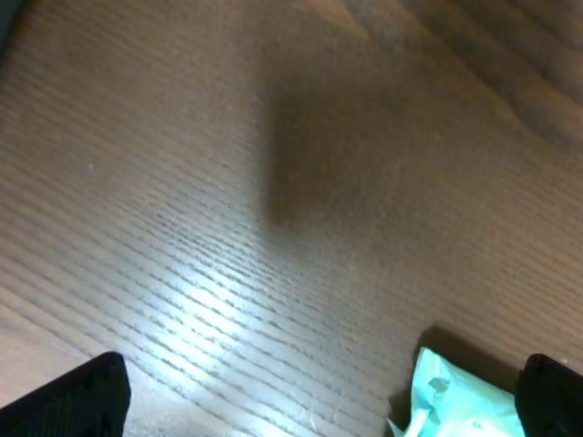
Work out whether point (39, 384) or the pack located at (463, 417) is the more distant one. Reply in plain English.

Of point (39, 384) and the pack located at (463, 417), the one farther from the camera is point (39, 384).

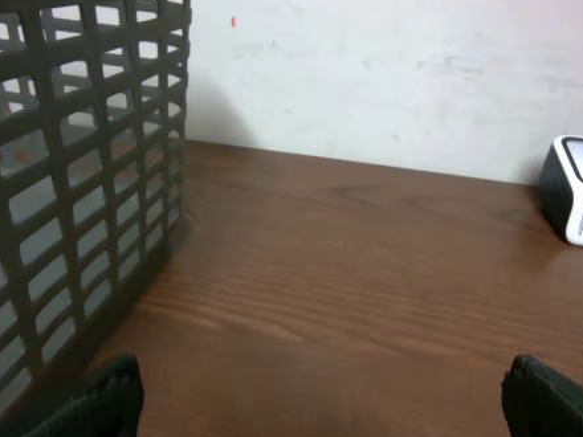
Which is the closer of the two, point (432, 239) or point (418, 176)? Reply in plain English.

Between point (432, 239) and point (418, 176), the one more in the foreground is point (432, 239).

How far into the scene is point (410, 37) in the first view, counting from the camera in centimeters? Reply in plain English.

Relative to the camera, point (410, 37) in the first view sits at a depth of 17.7 cm.

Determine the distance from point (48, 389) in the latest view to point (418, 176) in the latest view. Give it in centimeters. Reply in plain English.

The segment joining point (48, 389) in the latest view and point (418, 176) in the latest view has a length of 48.7 cm.

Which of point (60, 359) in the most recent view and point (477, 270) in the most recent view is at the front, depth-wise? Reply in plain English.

Of the two, point (60, 359) in the most recent view and point (477, 270) in the most recent view, the one nearest the camera is point (60, 359) in the most recent view.

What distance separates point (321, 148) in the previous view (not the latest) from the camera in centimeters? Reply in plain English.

Seen from the camera, point (321, 148) in the previous view (not the latest) lies at a depth of 18.4 cm.

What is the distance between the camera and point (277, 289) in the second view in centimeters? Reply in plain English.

In camera coordinates, point (277, 289) in the second view has a depth of 37.2 cm.

